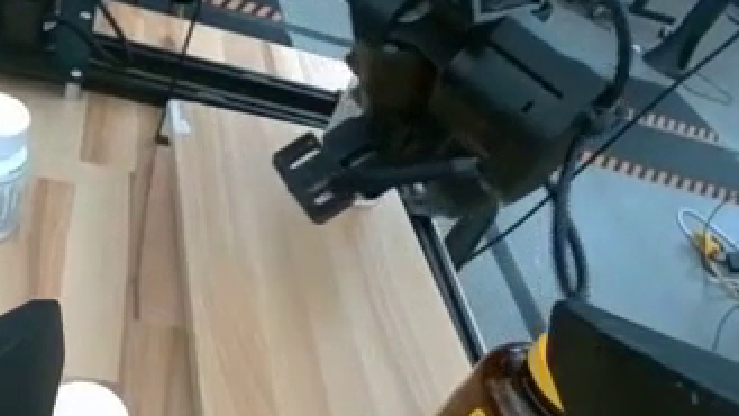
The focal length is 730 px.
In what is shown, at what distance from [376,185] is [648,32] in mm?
4388

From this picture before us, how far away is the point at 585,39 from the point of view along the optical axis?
403.7 centimetres

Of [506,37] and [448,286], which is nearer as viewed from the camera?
[506,37]

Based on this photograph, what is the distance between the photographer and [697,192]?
10.759 ft

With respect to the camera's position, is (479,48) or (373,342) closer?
(479,48)

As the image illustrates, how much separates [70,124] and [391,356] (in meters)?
0.33

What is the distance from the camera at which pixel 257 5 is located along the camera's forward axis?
2.91 meters

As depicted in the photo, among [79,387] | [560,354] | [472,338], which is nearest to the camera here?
[560,354]

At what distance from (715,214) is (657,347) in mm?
3352

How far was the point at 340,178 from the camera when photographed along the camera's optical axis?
464 mm

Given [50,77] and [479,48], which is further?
[50,77]

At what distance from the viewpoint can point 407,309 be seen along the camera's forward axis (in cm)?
53.6

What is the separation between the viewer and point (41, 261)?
1.543 ft

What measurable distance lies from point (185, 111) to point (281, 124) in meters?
0.09

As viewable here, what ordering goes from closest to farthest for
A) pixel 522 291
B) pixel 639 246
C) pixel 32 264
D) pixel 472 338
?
1. pixel 32 264
2. pixel 472 338
3. pixel 522 291
4. pixel 639 246

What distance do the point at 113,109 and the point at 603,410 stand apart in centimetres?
60.1

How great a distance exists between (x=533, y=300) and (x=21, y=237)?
1895 mm

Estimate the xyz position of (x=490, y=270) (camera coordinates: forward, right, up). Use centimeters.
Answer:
(224.2, 34.5, -18.5)

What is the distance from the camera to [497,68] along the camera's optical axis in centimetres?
36.0

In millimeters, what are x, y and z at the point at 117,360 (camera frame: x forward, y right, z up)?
(442, -158, -96)

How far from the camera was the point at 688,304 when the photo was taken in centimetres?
254.8

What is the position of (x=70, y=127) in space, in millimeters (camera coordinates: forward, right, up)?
(586, -251, 68)

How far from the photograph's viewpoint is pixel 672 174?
10.855ft
